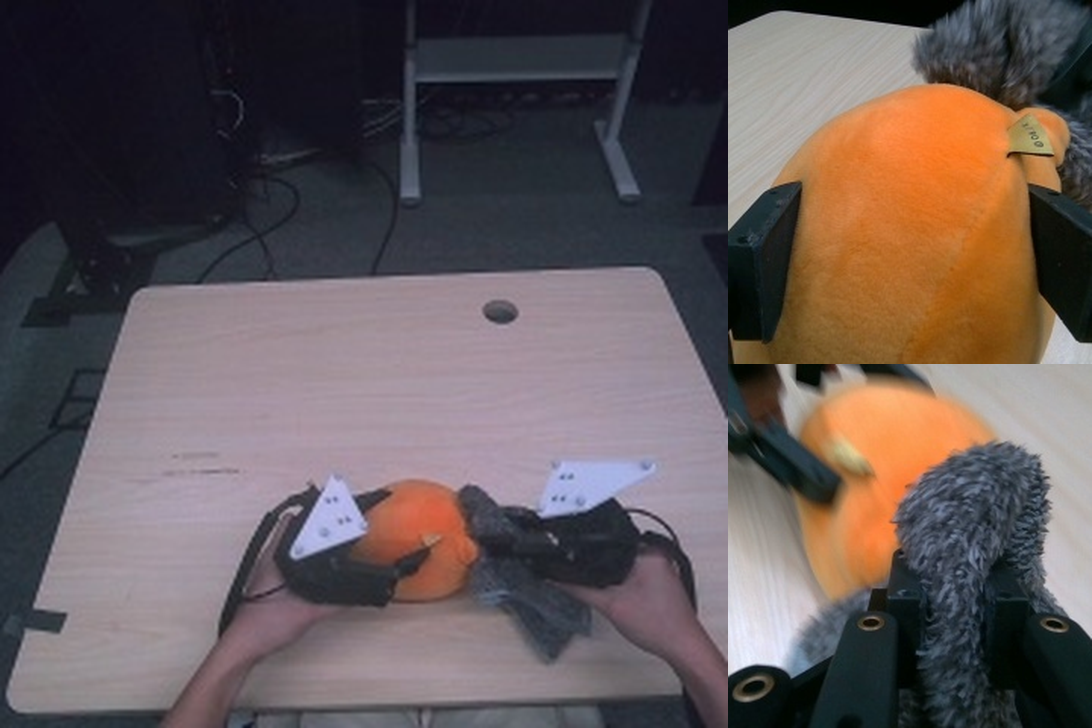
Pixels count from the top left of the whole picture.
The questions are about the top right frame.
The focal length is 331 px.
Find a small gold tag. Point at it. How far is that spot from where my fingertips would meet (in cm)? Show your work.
Where the fingertips would meet: pixel (907, 204), depth: about 11.4 cm
Small gold tag: pixel (1030, 137), depth: about 8.8 cm
Ahead = object depth - fingertip depth = 8.8 - 11.4 = -2.6 cm
Right of the fingertips: about 3.1 cm
Down from the fingertips: about -2.0 cm
Distance = sqrt(ahead^2 + right^2 + down^2) = sqrt((-2.6)^2 + 3.1^2 + (-2.0)^2) = 4.5 cm
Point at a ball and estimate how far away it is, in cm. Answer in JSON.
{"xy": [915, 228], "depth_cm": 7.8}
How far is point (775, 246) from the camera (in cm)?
7.4
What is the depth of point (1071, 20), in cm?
11.6
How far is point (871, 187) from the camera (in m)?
0.08
